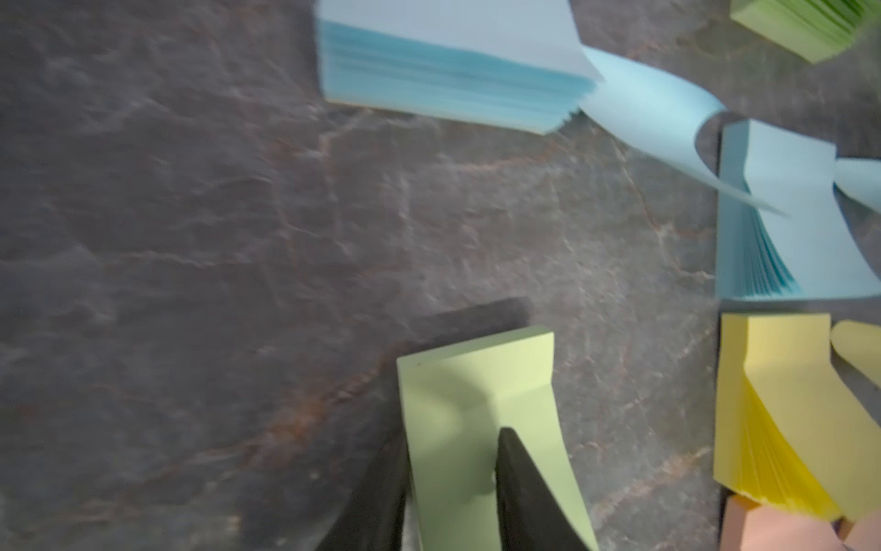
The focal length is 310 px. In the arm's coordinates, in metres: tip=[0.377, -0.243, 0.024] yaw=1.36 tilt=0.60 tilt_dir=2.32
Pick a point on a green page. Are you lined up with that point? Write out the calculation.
Green page: pixel (475, 387)
Where the gripper would land if it went straight down: (444, 446)
Gap right in the picture ~ 0.008 m
Gap up in the picture ~ 0.018 m
Picture right, in the arm's axes = (cos(yaw), sin(yaw)) = (cos(1.36), sin(1.36)) = (0.209, 0.978)
Picture up, in the arm's axes = (-sin(yaw), cos(yaw)) = (-0.978, 0.209)
Move = gap right * picture right + gap up * picture up = 0.008 * (0.209, 0.978) + 0.018 * (-0.978, 0.209) = (-0.016, 0.012) m
Goal = tip + move = (0.377, -0.243) + (-0.016, 0.012) = (0.361, -0.231) m
Length of the move = sqrt((-0.016)**2 + 0.012**2) = 0.02000 m
Lined up (within 0.02 m)? 0.02000 >= 0.02, so no
